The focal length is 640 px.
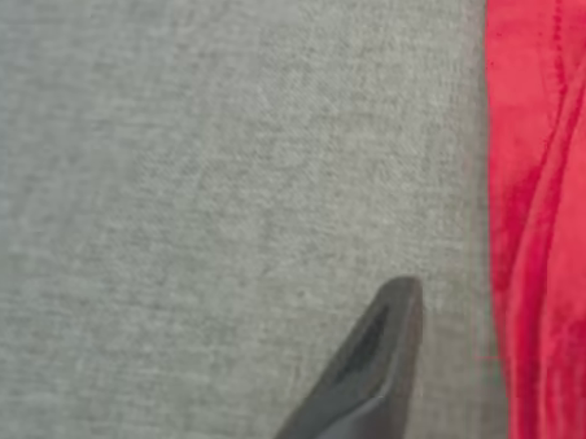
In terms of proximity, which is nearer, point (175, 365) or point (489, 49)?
point (175, 365)

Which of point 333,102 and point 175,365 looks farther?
point 333,102

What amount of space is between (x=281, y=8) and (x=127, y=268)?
69 mm

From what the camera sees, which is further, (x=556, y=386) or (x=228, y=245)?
(x=228, y=245)

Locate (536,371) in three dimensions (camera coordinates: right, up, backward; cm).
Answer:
(3.8, -2.4, -9.6)

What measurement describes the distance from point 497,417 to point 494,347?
0.012m

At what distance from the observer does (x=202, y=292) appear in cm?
11.9

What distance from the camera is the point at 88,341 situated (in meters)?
0.118

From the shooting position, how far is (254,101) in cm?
14.0

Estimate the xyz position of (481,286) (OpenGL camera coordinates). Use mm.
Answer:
(33, -12, -111)

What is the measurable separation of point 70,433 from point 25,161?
5.4 centimetres

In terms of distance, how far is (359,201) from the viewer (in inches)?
4.87

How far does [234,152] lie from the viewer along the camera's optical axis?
13.3 cm

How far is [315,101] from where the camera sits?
13.8 cm

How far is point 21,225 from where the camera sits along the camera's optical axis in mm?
132

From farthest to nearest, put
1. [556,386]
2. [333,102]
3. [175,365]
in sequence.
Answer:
[333,102] → [175,365] → [556,386]

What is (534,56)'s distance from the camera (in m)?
0.131

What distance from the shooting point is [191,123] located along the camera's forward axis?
5.46 inches

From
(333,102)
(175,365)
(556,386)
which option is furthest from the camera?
(333,102)

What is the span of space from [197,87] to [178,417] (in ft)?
0.223

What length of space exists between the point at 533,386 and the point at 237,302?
0.053 metres

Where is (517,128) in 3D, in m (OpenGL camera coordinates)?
(0.044, 0.019, -0.123)
